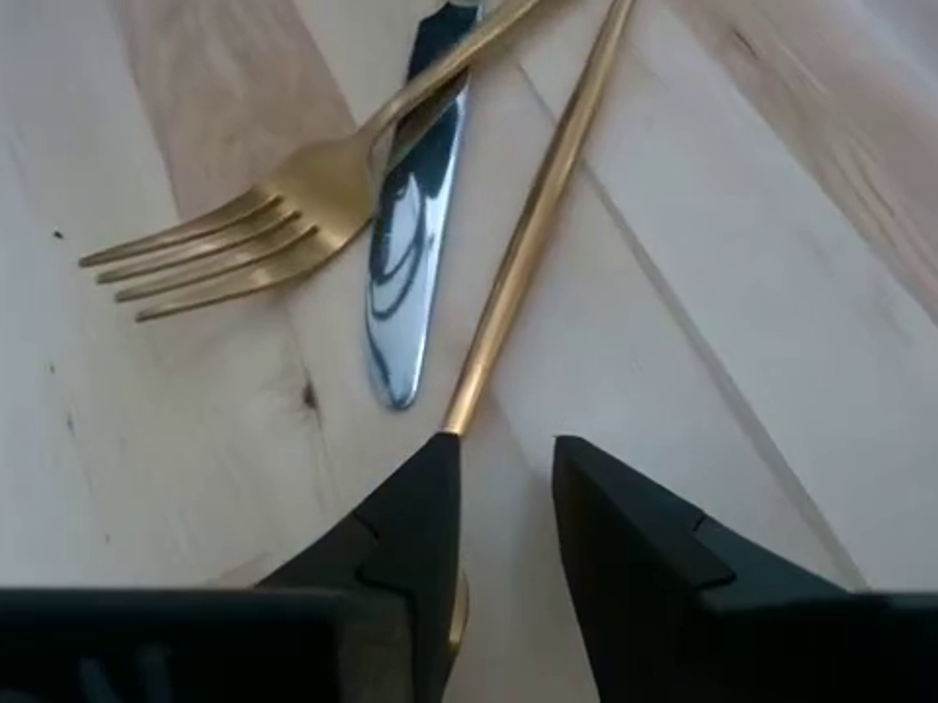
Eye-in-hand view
If you packed items into a bag while scanning the picture left to right, would the fork near (217, 233) go in after the silvery blade near (399, 293)?
1: yes
2: no
2
Does nudging the silvery blade near (399, 293) toward the left edge of the picture mean closing in on the fork near (217, 233) sideways?
1: yes
2: no
1
